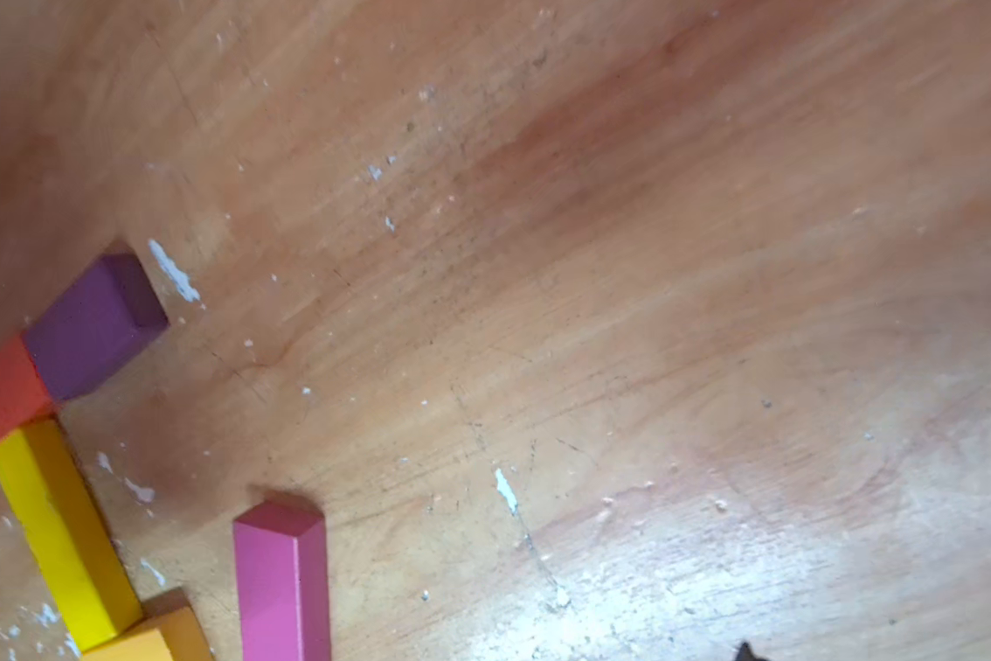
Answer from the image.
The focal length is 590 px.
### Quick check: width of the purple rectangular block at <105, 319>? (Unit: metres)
roughly 0.033m

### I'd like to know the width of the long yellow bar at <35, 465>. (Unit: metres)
roughly 0.033m

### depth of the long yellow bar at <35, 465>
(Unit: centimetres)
roughly 24.5cm

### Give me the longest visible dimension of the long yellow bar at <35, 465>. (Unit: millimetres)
roughly 90mm

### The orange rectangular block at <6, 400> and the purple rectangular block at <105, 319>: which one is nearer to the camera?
the purple rectangular block

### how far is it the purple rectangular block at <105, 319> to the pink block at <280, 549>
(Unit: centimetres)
roughly 10.0cm

